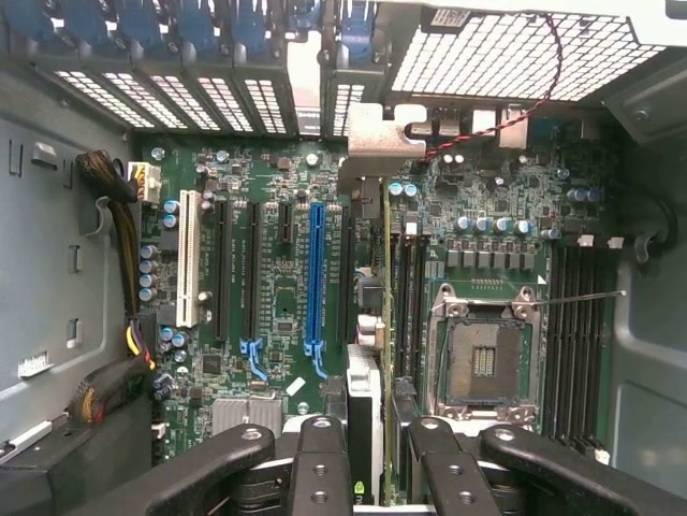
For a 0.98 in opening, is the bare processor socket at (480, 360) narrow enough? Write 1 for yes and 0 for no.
0
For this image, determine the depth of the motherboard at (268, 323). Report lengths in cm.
27.9 cm
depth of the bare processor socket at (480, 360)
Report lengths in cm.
28.5 cm
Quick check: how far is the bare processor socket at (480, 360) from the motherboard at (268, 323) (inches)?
5.7 in
